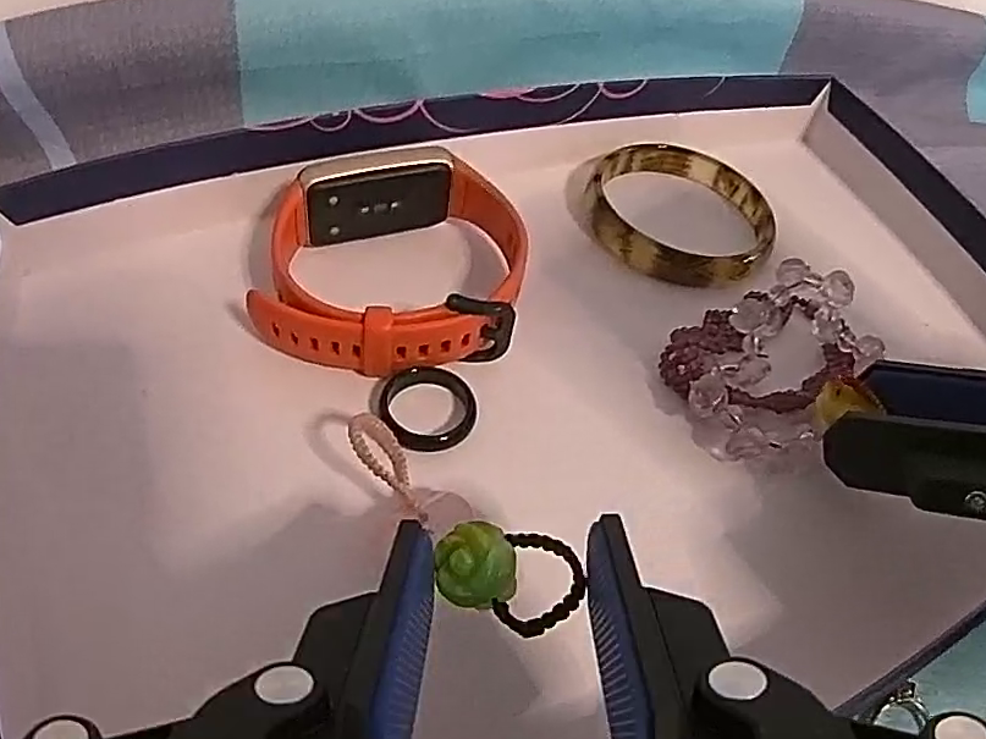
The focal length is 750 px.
The true width of the black elastic at (400, 382) is 2 cm.
A string stretched from the orange watch at (373, 194) to the white tray at (176, 492) would measure 9 cm.
